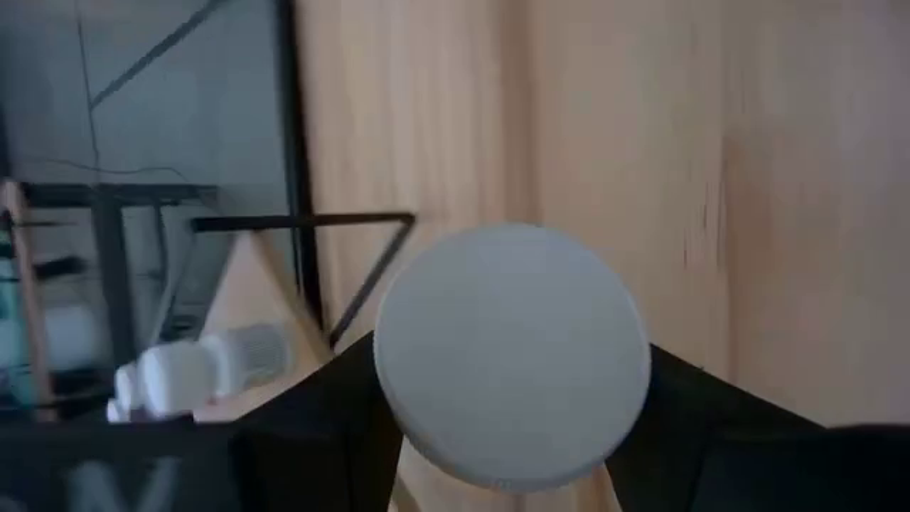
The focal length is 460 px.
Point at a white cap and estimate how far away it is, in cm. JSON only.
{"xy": [175, 363], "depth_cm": 21.9}
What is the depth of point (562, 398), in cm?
7.1
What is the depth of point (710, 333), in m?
0.256
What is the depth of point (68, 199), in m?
2.025
